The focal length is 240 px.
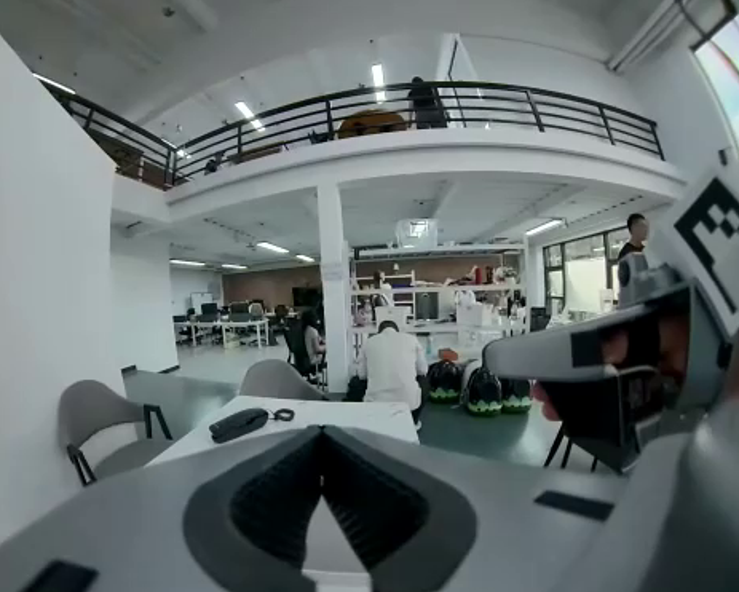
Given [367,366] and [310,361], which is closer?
[367,366]

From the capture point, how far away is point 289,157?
242.1 centimetres

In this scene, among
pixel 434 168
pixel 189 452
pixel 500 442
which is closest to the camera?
pixel 189 452

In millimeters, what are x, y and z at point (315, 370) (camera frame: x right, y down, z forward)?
(-669, 959, 2901)

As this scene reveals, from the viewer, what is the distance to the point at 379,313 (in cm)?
254.2

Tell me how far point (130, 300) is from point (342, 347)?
12.625 ft

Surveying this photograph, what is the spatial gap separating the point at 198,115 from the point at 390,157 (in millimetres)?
5796

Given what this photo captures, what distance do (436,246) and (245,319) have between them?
4.91 meters

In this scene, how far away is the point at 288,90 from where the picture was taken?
14.808 ft

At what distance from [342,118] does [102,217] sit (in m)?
2.87

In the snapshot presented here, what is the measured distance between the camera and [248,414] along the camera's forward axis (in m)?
0.63

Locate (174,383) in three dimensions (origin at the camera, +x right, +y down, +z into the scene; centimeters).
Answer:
(-284.5, 132.1, 269.1)

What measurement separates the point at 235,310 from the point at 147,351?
255.0 centimetres

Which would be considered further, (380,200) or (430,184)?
(380,200)

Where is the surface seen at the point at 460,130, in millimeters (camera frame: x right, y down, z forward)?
(1011, -1722, 2267)

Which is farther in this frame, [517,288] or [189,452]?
[517,288]

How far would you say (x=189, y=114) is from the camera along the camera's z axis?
163.63 inches

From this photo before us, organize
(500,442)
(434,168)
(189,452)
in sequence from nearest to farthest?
1. (189,452)
2. (500,442)
3. (434,168)

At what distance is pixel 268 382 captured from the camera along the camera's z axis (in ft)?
3.87

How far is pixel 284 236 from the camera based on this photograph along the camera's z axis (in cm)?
512.2

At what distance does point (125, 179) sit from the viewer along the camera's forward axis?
6.290 feet

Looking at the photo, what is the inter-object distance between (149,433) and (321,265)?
210.1 centimetres

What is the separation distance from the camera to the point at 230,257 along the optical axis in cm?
543.4
